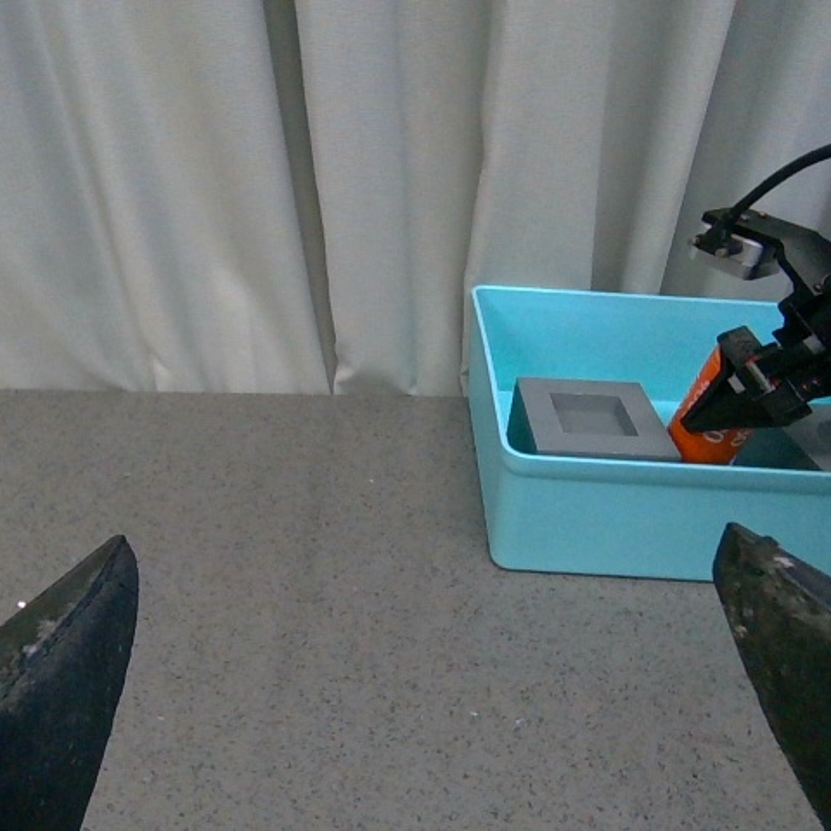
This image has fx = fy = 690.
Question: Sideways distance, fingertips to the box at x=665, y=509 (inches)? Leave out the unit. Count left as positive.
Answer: -7.0

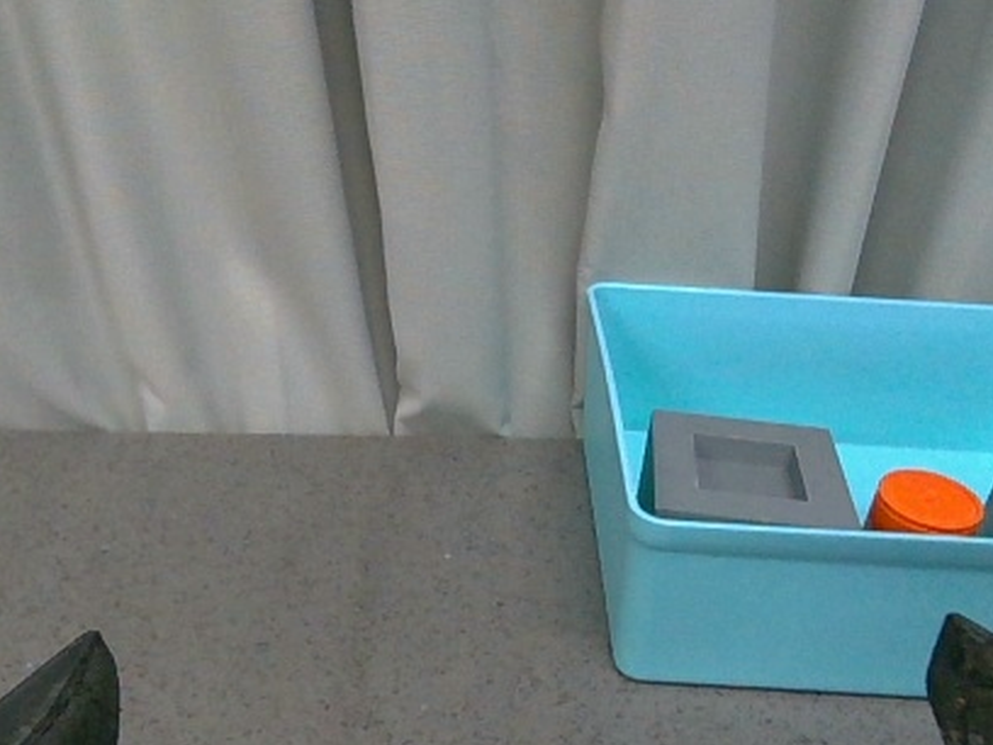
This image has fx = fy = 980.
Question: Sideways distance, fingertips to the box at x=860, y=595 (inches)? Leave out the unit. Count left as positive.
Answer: -7.0

